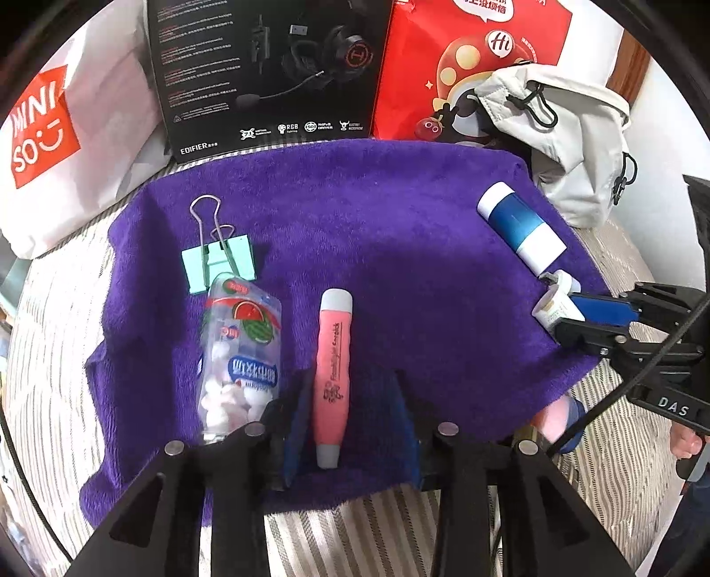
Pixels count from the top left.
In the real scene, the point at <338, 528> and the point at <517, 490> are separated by 90 mm, point to point.
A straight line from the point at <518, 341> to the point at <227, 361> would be 165 mm long.
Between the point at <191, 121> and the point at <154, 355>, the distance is 215 mm.
